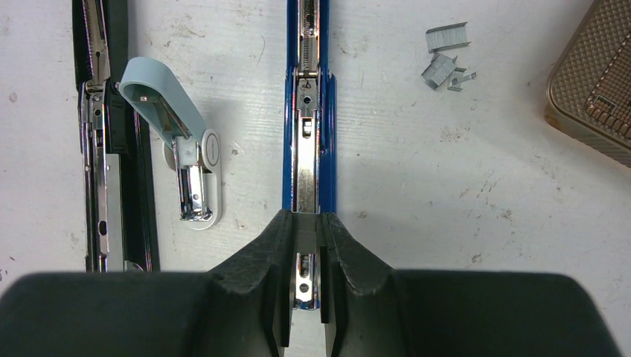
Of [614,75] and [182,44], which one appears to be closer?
[614,75]

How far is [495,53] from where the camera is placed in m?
0.198

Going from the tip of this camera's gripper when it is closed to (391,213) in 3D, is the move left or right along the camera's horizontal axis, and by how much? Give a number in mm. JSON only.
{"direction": "right", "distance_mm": 53}

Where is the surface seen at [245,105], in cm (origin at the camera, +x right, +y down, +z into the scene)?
(-4.5, -4.8, 21.4)

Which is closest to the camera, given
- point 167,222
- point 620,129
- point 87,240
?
point 620,129

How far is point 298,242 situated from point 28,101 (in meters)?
0.229

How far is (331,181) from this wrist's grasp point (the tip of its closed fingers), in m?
0.057

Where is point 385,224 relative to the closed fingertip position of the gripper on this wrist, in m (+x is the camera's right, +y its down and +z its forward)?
(0.050, 0.012, 0.061)

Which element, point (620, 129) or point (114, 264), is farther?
point (114, 264)

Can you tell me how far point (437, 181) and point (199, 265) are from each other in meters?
0.169

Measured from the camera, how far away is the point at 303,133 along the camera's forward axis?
0.184 m

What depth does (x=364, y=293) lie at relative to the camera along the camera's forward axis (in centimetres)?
4.1

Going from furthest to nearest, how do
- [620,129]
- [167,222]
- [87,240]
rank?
[167,222], [87,240], [620,129]

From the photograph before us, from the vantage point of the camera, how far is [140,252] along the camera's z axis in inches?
8.48

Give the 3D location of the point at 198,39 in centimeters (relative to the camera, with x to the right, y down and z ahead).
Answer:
(-7.7, -9.2, 21.4)

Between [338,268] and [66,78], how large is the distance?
0.812ft

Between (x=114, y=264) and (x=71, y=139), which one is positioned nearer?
(x=114, y=264)

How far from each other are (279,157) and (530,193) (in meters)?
0.161

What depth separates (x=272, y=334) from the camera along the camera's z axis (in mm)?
71

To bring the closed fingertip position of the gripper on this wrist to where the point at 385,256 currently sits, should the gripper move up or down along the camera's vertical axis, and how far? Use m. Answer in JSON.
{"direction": "down", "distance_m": 0.033}

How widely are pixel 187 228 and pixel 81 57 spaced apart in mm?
125

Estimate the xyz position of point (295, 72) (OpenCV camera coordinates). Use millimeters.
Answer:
(-10, -60, 183)

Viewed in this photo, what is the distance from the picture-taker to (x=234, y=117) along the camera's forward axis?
21.5 cm

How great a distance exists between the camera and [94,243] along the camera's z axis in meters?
0.195

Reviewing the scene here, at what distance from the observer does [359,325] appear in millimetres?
52

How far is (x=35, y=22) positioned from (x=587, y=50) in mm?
335

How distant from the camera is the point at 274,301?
0.074 meters
